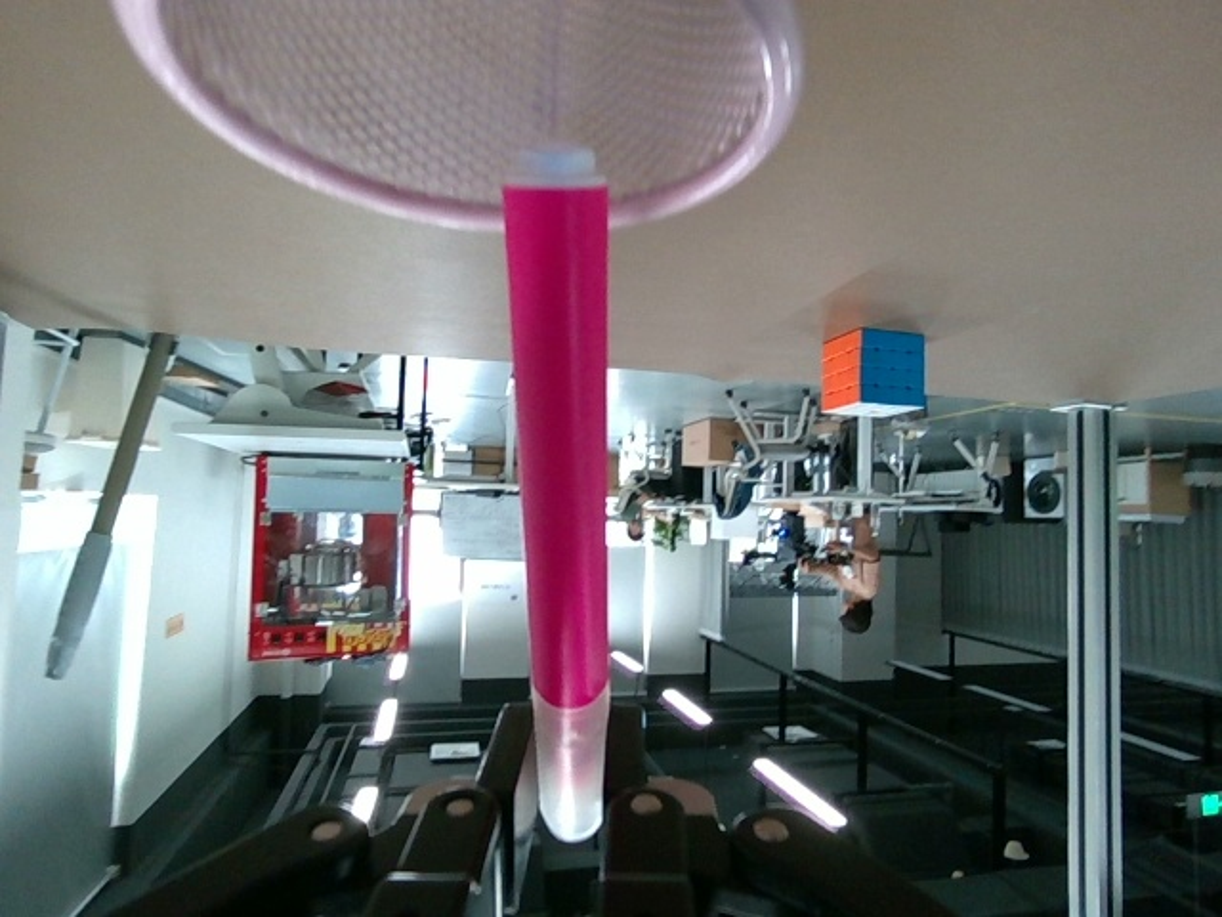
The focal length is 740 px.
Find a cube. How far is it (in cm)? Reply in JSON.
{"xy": [873, 371], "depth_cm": 56.9}
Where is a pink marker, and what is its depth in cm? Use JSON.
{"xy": [558, 480], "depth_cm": 11.6}
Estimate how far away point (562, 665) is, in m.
0.136
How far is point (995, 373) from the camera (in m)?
0.719
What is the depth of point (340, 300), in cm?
51.5
